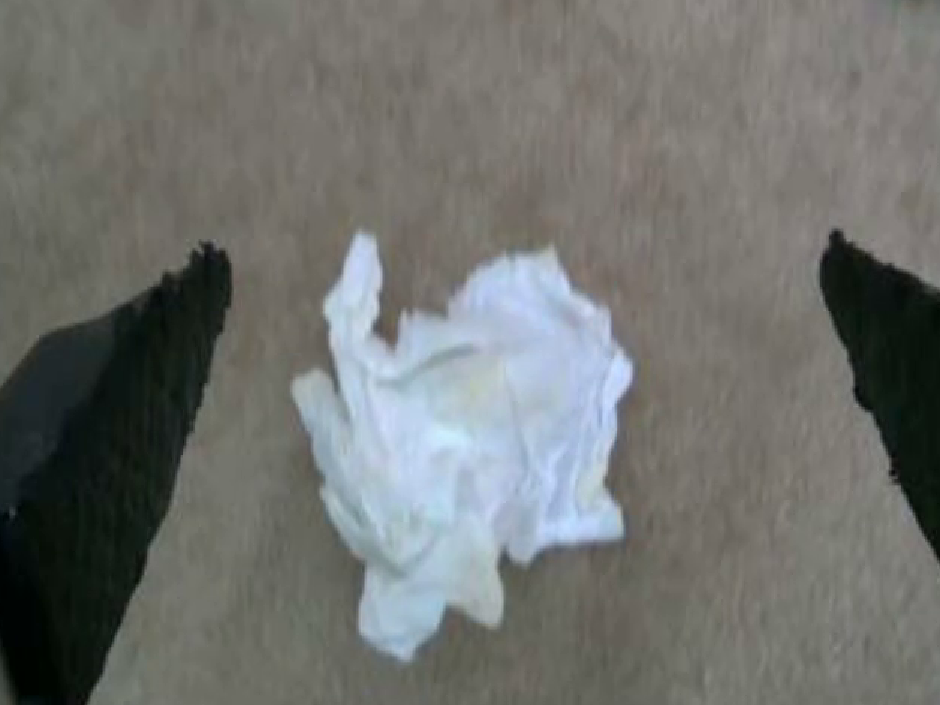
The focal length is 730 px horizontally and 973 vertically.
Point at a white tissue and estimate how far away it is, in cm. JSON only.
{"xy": [463, 442], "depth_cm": 22.2}
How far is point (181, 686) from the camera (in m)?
0.218
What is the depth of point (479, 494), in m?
0.215
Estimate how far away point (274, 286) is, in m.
0.264
